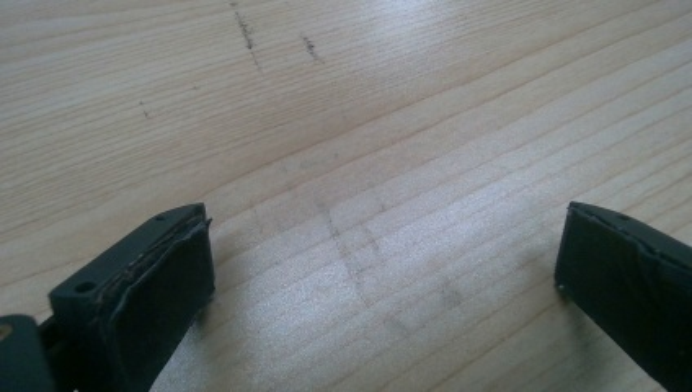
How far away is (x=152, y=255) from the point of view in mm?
64

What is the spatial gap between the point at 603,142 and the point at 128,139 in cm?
15.7

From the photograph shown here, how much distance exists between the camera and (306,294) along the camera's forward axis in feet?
0.311

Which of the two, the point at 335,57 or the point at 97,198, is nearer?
the point at 97,198

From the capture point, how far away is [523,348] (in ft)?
0.290

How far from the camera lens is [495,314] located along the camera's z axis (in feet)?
0.302

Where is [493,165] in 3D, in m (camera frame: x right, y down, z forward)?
(0.047, -0.009, 0.111)

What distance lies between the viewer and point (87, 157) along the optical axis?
4.50 inches

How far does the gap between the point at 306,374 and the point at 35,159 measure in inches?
4.36

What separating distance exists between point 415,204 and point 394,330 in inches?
1.43

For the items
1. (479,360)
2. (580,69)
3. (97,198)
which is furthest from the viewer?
(580,69)

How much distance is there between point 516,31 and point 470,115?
0.155 feet

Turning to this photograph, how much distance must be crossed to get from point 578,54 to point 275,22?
118mm

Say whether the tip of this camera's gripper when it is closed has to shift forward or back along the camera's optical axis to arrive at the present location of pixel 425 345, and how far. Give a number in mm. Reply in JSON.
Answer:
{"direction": "back", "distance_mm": 23}

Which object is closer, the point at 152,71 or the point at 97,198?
the point at 97,198

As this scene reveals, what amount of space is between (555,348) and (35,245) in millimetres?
146

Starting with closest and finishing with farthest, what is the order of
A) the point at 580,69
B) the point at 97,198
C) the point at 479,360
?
the point at 479,360 → the point at 97,198 → the point at 580,69

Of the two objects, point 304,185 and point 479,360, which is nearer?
point 479,360

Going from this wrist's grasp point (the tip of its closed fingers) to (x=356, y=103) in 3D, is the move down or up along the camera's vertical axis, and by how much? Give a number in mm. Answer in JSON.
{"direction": "up", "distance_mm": 38}

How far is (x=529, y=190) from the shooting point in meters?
0.108

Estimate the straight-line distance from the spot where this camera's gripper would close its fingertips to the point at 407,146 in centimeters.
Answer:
2.5

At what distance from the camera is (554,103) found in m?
0.122

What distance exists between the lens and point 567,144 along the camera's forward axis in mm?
115

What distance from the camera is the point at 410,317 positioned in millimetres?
92

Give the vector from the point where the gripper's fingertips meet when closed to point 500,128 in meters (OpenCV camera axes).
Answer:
(0.041, -0.029, 0.005)

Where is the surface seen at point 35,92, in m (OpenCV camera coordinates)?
(-0.112, -0.037, 0.126)

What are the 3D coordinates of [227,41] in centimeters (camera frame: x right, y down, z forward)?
(-4.5, -5.9, 13.6)
